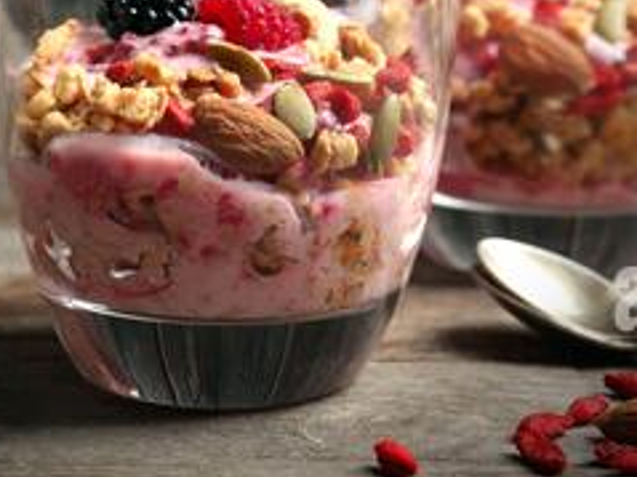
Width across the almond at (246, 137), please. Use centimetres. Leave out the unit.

1.2

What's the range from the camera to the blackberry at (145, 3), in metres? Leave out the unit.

0.514

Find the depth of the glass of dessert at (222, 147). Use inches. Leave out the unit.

19.6

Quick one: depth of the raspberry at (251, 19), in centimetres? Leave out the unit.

51.0

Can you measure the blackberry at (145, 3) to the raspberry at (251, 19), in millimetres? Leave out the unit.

21

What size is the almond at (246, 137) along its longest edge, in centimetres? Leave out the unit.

2.1

